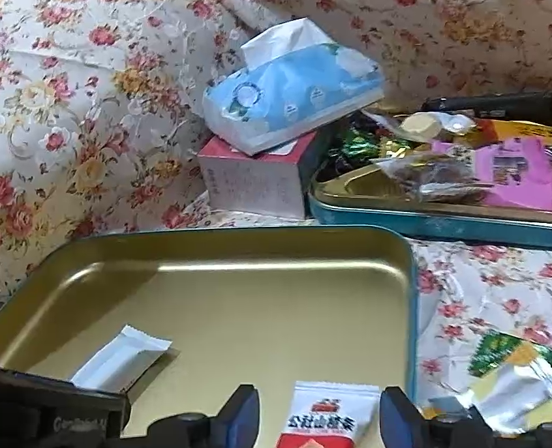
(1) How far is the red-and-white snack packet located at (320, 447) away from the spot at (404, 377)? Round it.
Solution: 7 centimeters
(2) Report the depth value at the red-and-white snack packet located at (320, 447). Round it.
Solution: 22 centimeters
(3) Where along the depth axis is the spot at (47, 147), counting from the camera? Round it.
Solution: 35 centimeters
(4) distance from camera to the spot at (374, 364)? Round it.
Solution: 27 centimeters
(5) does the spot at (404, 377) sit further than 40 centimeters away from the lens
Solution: no
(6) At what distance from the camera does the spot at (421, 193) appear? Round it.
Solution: 33 centimeters
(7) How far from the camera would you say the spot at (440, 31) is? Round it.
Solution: 44 centimeters
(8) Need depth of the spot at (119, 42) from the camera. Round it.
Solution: 41 centimeters
